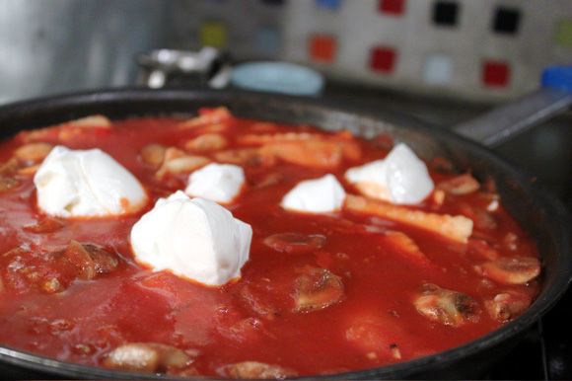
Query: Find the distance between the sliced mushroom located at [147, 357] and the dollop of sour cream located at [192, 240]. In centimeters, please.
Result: Just about 7.0 cm.
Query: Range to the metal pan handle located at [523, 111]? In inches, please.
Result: 25.4 in from the camera.
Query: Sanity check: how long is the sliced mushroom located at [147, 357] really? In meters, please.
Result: It's about 0.035 m long.
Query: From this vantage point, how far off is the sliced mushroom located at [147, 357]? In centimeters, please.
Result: Maybe 41.1 cm.
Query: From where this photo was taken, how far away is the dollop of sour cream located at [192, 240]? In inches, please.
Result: 18.2 in or so.
